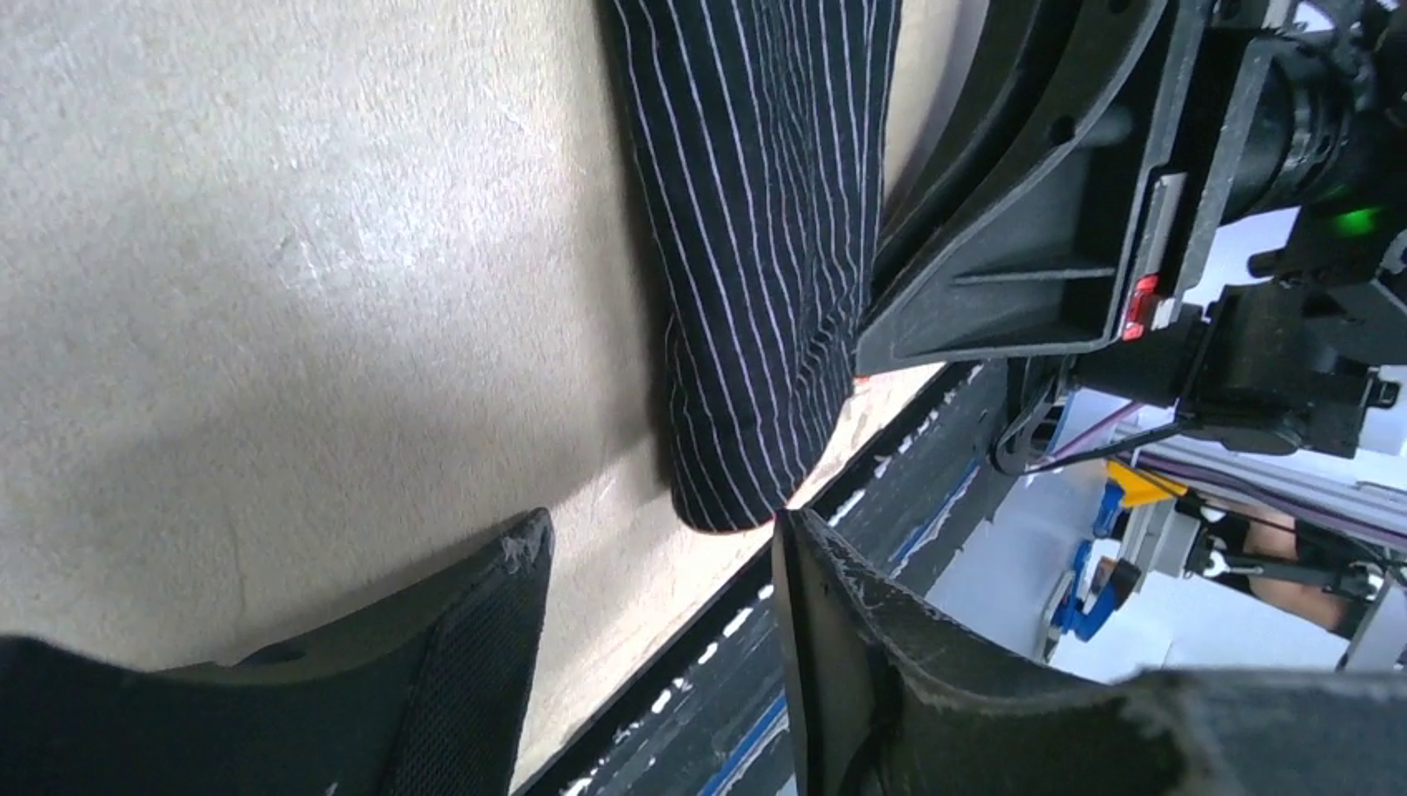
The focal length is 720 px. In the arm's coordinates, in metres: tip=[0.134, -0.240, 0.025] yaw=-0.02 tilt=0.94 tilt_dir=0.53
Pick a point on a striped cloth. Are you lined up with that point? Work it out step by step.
Striped cloth: at (754, 90)
Where the gripper would land if it went straight down: (599, 487)
Offset right in the image: about 0.022 m
Offset up in the image: about 0.083 m
Image right, in the arm's axes = (cos(yaw), sin(yaw)) = (cos(-0.02), sin(-0.02)) = (1.000, -0.020)
Image up, in the arm's axes = (-sin(yaw), cos(yaw)) = (0.020, 1.000)
Move = offset right * image right + offset up * image up = 0.022 * (1.000, -0.020) + 0.083 * (0.020, 1.000) = (0.024, 0.083) m
New position = tip + move = (0.134, -0.240) + (0.024, 0.083) = (0.158, -0.157) m
Distance to move = sqrt(0.024^2 + 0.083^2) = 0.086 m
Lined up (within 0.02 m)? 0.086 >= 0.02, so no
